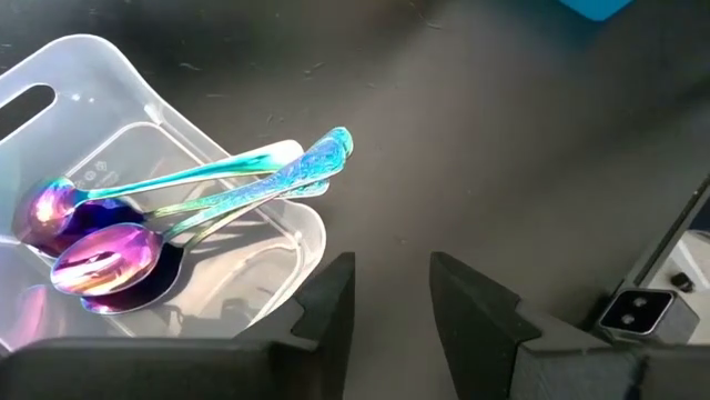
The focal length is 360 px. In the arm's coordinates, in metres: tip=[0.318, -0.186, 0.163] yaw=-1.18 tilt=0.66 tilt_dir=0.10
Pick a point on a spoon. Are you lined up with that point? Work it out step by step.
Spoon: at (109, 260)
Spot straight below the gripper: (324, 290)
Gap right in the image ≈ -0.139 m
Gap up in the image ≈ 0.016 m
Image right, in the arm's axes = (cos(yaw), sin(yaw)) = (cos(-1.18), sin(-1.18)) = (0.381, -0.925)
Image up, in the arm's axes = (-sin(yaw), cos(yaw)) = (0.925, 0.381)
Move = gap right × image right + gap up × image up = -0.139 × (0.381, -0.925) + 0.016 × (0.925, 0.381) = (-0.038, 0.135) m
Goal = tip + move = (0.318, -0.186) + (-0.038, 0.135) = (0.280, -0.051) m
Length of the move = √((-0.038)² + 0.135²) = 0.140 m
Lined up (within 0.02 m)? 0.140 ≥ 0.02, so no
